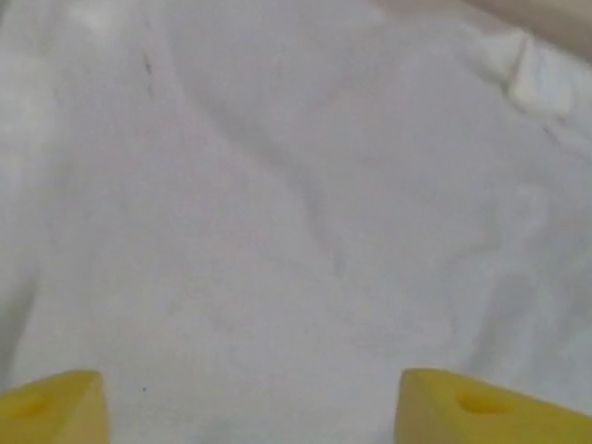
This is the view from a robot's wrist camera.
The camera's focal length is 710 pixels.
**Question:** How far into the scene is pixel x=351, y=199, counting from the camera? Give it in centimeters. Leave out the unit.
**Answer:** 41.5

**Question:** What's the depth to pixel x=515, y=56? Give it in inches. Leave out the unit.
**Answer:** 25.4

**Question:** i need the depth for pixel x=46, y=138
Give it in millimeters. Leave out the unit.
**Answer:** 319

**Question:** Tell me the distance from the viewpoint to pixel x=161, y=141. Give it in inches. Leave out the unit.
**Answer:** 14.1

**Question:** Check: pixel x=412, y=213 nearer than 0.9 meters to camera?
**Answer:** Yes

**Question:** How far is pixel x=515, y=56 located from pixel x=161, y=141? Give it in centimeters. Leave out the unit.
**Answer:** 40.8

